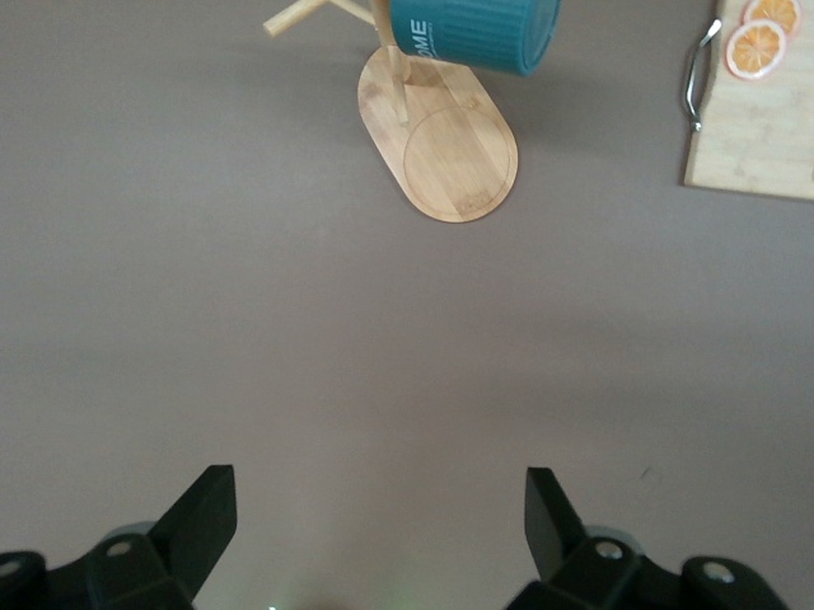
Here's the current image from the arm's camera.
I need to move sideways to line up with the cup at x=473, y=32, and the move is 5.2 cm to the right.
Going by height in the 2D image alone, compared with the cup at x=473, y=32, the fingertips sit lower.
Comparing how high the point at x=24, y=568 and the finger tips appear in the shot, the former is lower.
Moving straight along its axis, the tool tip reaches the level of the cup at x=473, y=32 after 18.4 cm.
